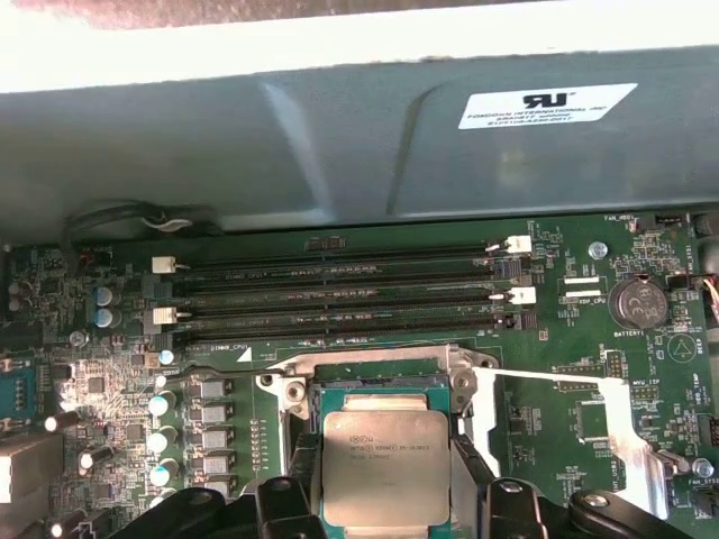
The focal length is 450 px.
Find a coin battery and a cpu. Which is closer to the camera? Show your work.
Coin battery: at (646, 301), depth: about 18.4 cm
Cpu: at (384, 465), depth: about 14.7 cm
Comparison: 14.7 < 18.4
Closer: cpu
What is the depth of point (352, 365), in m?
0.189
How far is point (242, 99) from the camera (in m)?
0.084
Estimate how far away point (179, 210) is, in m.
0.170
